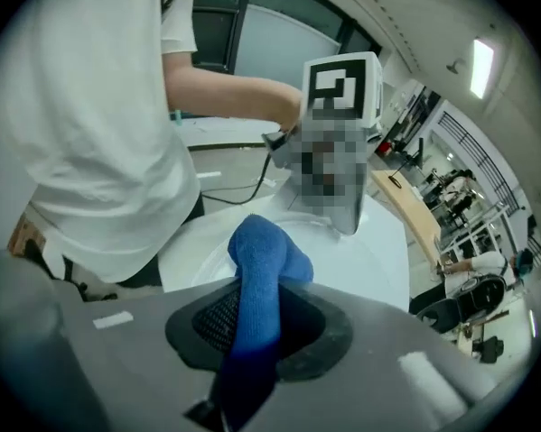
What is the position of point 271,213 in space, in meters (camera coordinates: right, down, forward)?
(0.001, -0.004, 0.200)

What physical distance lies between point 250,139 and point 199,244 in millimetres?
1960

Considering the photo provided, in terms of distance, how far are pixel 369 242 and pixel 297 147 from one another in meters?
0.194

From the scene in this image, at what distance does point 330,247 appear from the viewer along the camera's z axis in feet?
0.612

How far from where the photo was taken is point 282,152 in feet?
0.628

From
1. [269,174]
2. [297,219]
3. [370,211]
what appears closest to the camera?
[297,219]

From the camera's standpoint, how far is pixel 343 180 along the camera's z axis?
0.139 m

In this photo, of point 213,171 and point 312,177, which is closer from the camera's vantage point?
point 312,177

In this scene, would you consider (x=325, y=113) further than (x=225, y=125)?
No

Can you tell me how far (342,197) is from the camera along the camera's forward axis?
0.153 m

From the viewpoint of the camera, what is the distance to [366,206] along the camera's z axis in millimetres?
252

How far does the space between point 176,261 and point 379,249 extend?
1.597 ft

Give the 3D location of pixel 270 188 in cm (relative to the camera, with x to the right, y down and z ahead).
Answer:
(0.1, -32.5, 159.6)

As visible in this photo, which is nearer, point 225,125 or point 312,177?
point 312,177

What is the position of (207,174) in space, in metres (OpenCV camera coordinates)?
(-0.755, -0.495, 1.477)

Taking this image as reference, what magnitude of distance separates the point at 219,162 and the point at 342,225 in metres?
1.782

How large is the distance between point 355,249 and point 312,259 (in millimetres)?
72

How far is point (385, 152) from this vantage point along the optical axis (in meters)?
2.955

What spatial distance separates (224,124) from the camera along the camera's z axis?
1.611 m

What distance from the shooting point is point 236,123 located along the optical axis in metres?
1.660

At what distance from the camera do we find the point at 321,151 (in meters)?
0.131

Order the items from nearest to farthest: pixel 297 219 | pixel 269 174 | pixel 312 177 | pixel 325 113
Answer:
pixel 325 113 → pixel 312 177 → pixel 297 219 → pixel 269 174

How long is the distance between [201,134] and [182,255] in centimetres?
182.6
